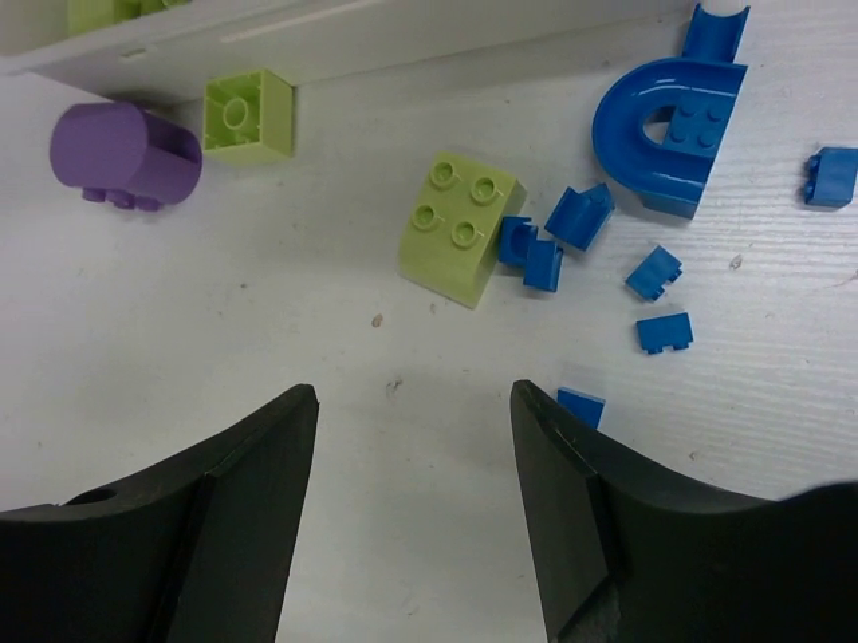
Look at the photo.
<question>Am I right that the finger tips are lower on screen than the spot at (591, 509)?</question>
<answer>No.</answer>
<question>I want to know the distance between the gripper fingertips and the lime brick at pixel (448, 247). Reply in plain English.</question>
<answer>5.9 cm away.</answer>
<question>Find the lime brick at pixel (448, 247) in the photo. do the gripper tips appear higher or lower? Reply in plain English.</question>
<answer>The gripper tips are lower in the photo.</answer>
